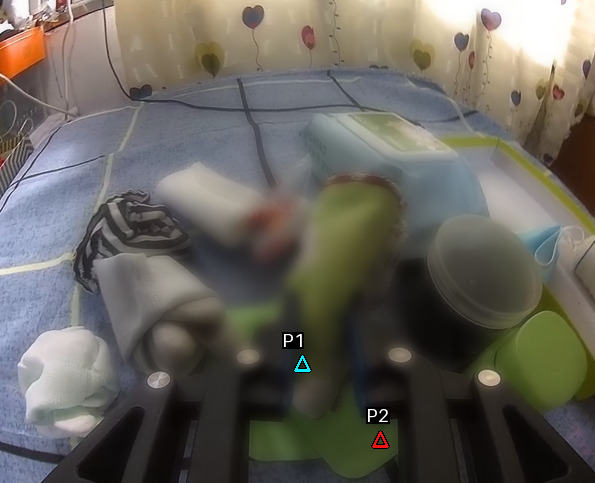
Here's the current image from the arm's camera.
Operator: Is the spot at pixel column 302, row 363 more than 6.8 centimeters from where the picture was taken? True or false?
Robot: True.
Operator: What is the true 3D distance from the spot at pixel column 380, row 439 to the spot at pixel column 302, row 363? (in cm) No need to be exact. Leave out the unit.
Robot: 7
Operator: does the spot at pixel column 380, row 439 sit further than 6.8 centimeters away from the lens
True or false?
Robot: True.
